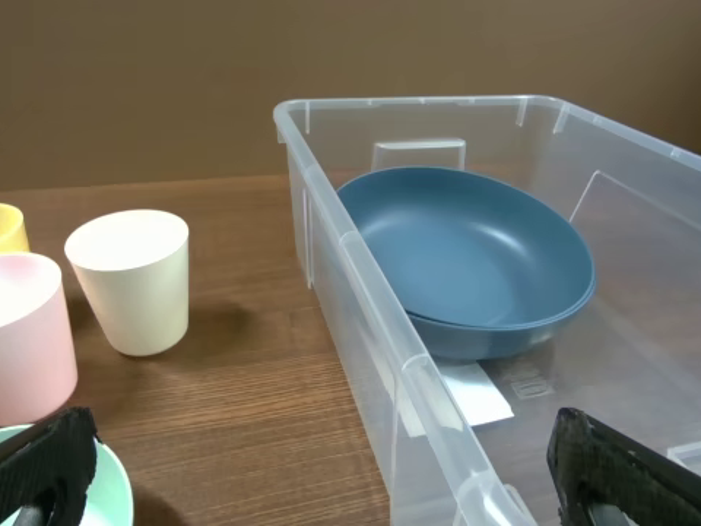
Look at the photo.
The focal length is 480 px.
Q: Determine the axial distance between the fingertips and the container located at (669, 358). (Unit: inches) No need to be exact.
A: ~8 in
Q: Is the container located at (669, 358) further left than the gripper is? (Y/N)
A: N
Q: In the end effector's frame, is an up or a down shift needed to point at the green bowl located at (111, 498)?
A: down
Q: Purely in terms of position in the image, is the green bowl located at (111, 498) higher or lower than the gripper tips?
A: lower
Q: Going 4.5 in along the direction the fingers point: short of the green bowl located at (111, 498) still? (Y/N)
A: N
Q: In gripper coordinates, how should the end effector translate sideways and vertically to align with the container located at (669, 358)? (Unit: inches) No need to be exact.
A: 10 in right and 6 in down
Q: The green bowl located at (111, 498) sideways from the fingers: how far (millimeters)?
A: 98 mm left
